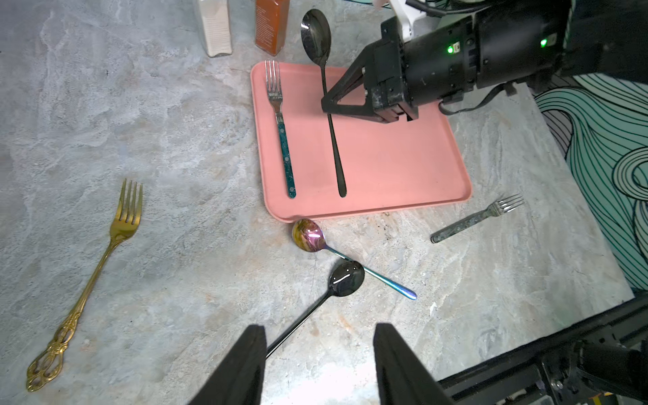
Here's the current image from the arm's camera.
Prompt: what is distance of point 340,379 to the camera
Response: Seen from the camera, point 340,379 lies at a depth of 28.1 cm.

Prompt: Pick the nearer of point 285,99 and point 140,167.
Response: Looking at point 285,99 and point 140,167, the camera sits closer to point 140,167.

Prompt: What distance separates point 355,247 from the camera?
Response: In this image, the depth of point 355,247 is roughly 33.9 cm.

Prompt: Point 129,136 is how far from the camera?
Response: From the viewpoint of this photo, point 129,136 is 30.2 cm away.

